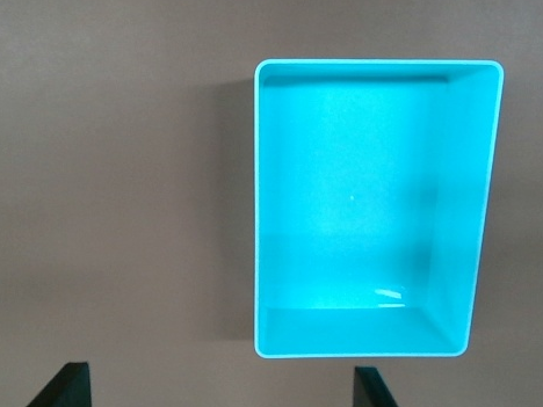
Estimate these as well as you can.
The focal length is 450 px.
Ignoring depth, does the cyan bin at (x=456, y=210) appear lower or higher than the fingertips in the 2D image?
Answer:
higher
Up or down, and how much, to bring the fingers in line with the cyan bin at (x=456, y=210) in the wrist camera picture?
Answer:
up 0.025 m
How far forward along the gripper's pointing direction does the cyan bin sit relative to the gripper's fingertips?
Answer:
about 0.311 m
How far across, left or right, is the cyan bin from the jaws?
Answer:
right 0.225 m
